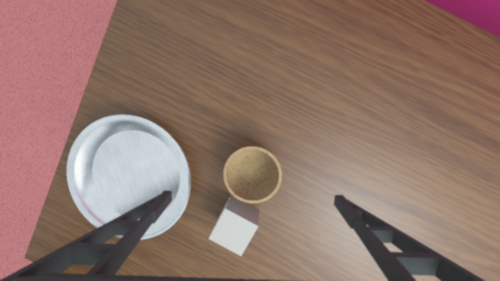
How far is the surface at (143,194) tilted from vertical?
90 degrees
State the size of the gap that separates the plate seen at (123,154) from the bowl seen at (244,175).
54 mm
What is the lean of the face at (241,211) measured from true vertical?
0 degrees
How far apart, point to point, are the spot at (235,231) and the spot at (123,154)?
214 mm
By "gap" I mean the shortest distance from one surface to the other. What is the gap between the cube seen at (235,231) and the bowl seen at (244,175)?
16 mm
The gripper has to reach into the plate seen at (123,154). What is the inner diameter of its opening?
189 mm
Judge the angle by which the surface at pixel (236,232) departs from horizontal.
0 degrees
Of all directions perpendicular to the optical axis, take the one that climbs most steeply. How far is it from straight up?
81 degrees
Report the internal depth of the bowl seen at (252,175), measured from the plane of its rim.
37 mm
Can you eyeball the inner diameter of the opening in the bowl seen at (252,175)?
73 mm
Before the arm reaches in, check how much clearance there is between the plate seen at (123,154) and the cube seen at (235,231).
52 mm
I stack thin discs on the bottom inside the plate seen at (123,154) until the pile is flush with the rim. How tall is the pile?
20 mm
